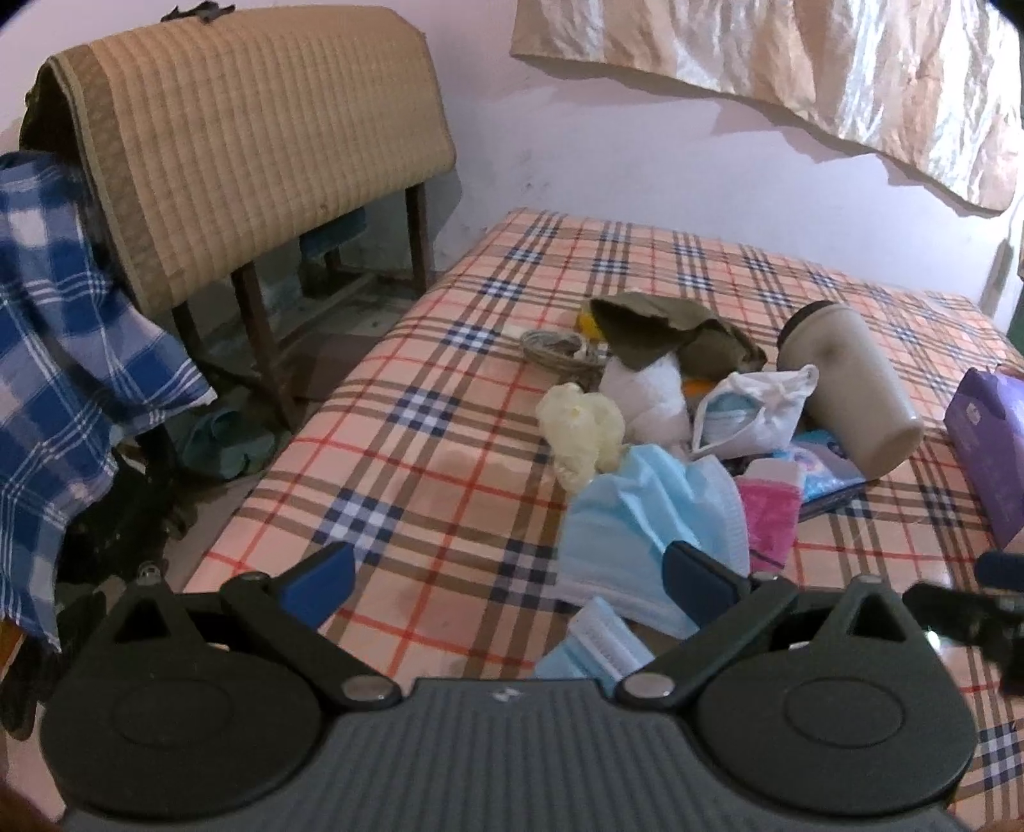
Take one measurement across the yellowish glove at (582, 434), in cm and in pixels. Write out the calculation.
Real size: about 4.2 cm
Edges: (549, 446), (624, 420)
Apparent size = sqrt((624 - 549)^2 + (446 - 420)^2) = 79 px
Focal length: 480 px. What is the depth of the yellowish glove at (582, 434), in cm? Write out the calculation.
Distance from the camera = focal length * real size / apparent size = 480 * 4.2 / 79 = 25.5 cm
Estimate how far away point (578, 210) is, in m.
1.122
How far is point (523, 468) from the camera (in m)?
0.292
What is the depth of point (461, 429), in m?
0.316
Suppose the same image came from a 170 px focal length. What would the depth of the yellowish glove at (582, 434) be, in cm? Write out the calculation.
Distance from the camera = focal length * real size / apparent size = 170 * 4.2 / 79 = 9.0 cm
